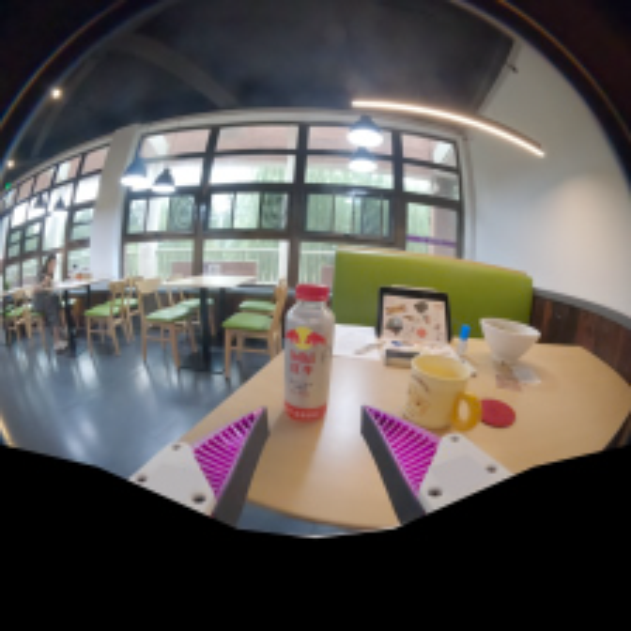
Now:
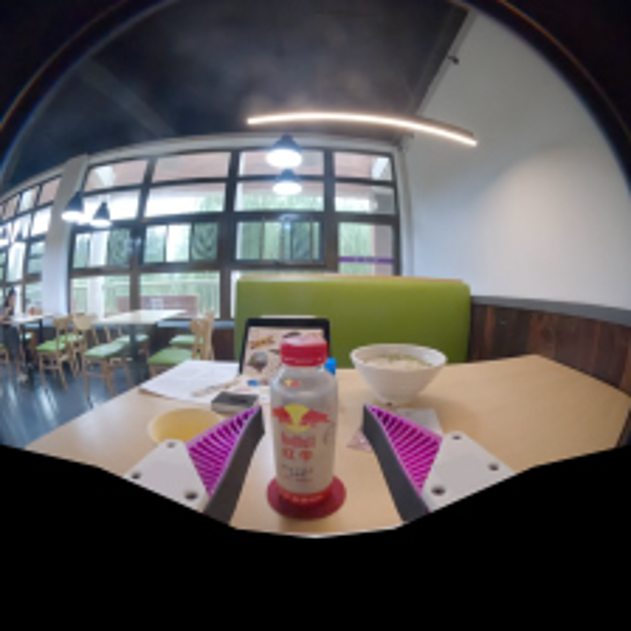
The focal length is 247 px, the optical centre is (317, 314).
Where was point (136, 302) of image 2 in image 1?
[200, 268]
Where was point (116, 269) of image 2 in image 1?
[178, 234]
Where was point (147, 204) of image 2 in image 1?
[212, 171]
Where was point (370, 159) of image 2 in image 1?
[431, 142]
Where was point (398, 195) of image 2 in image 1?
[463, 182]
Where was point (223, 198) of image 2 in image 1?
[293, 170]
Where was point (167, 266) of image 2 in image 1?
[234, 233]
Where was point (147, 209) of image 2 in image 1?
[212, 177]
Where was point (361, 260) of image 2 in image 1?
[427, 241]
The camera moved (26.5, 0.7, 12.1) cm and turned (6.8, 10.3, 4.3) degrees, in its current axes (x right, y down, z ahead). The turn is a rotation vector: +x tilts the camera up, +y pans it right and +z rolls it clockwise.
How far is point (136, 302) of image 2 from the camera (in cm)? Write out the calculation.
In image 1: (200, 268)
Lens distortion: too large to triangulate
Estimated depth ~ 262.2 cm
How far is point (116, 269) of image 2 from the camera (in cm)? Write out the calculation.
In image 1: (178, 234)
Lens distortion: too large to triangulate
Estimated depth ~ 247.5 cm
